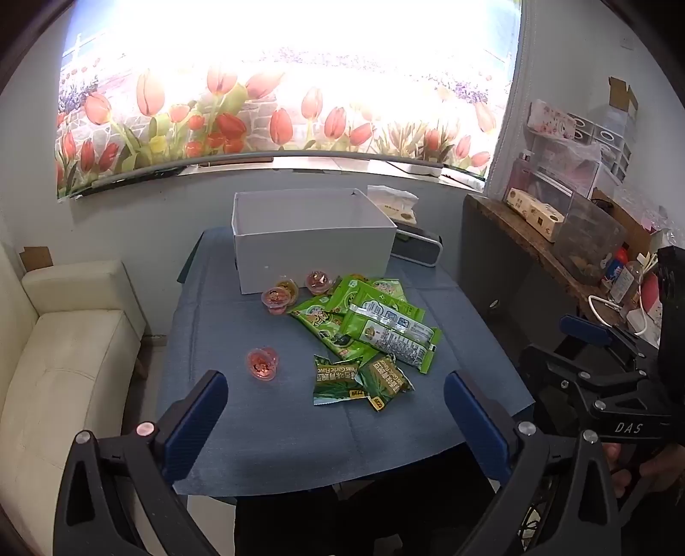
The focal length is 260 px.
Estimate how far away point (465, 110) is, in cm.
63.1
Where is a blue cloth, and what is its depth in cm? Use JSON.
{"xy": [272, 442], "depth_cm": 27.2}
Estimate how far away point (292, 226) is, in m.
0.61
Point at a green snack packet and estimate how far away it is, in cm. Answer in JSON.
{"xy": [324, 325], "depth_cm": 40.5}
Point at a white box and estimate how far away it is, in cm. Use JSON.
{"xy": [286, 232], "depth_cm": 40.1}
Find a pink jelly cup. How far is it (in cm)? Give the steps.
Location: (277, 298)
Endpoints: (269, 288), (285, 310)
Size in pixels = √((285 − 269)² + (310 − 288)²) = 27 px
Physical size ≈ 4.4 cm
Distance = focal length × physical size / size in pixels = 260 × 4.4 / 27 = 42.4 cm
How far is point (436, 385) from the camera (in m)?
0.36
